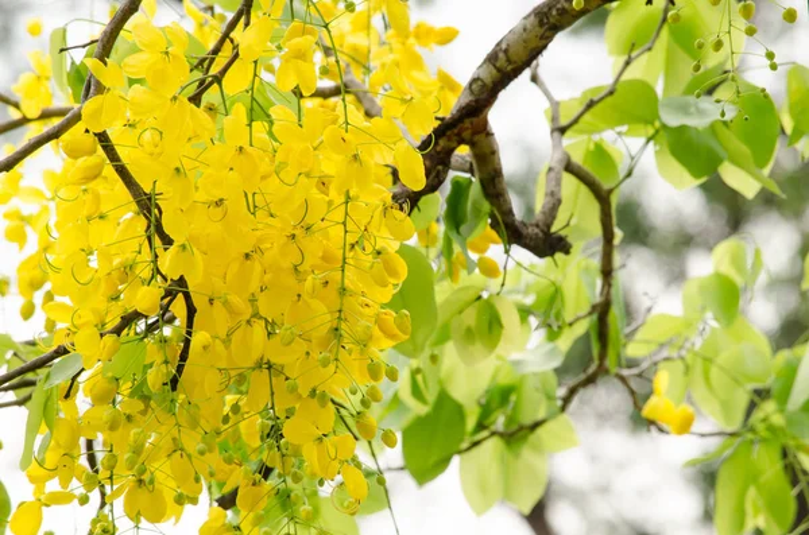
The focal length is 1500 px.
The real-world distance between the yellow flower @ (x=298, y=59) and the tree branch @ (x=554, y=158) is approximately 0.50 m.
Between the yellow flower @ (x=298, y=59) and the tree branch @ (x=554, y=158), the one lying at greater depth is the tree branch.
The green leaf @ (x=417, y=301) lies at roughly 1.36 m from the camera.
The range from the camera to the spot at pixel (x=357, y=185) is 1.10 m.
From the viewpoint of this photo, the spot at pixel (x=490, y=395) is 1.79 m away.
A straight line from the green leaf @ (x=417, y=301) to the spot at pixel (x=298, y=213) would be 0.28 m long.
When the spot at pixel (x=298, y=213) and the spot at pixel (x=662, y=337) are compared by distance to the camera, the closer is the spot at pixel (x=298, y=213).
